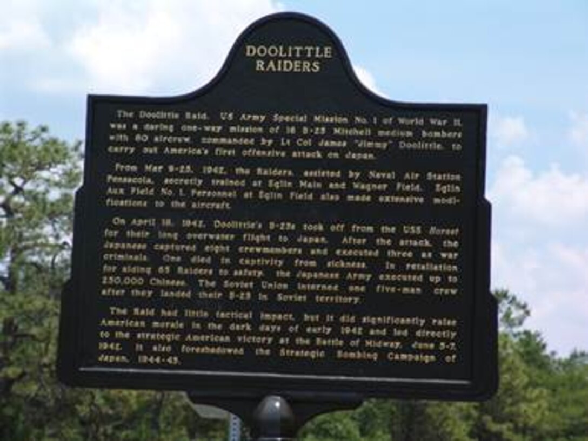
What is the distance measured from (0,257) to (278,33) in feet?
83.6

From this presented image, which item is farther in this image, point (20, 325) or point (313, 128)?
point (20, 325)

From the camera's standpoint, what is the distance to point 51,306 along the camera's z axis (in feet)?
103

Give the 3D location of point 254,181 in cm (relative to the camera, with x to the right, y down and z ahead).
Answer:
(-26, -26, 777)

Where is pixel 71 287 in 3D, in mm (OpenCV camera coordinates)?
(-1488, 448, 7730)

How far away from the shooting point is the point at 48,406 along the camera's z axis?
111ft

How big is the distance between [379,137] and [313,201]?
62cm

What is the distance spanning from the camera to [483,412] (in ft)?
159

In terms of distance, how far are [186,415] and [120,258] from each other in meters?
35.4

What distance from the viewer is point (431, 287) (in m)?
7.56

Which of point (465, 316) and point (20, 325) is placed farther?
point (20, 325)

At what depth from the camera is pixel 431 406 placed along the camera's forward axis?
4397 cm

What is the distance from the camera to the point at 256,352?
7574 mm

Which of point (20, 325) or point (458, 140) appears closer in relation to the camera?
point (458, 140)

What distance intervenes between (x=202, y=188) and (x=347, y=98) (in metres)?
1.16

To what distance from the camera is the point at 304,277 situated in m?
7.56

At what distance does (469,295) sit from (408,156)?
3.30ft

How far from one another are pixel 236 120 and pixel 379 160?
103cm

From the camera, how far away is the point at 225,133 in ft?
25.8

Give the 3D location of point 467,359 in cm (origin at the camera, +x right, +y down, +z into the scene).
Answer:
(113, 91, 754)

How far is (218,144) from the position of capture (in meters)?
7.84
